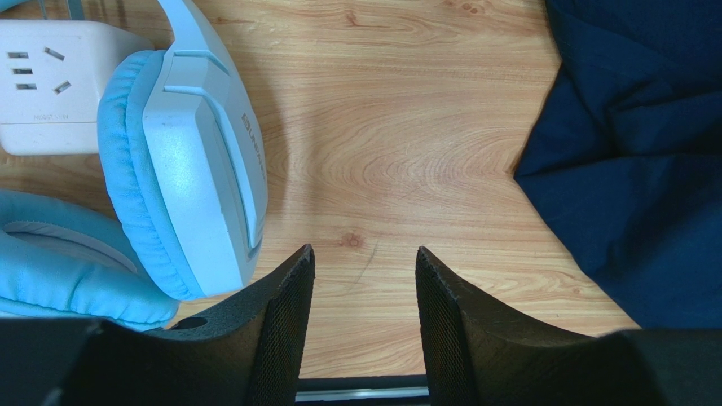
To bring the tool in line with the navy t-shirt seen at (628, 170), nudge it right.
From the end effector fingertips to the white power strip seen at (51, 93) it is 0.155 m.
The estimated depth of the navy t-shirt seen at (628, 170) from the camera is 0.257 m.
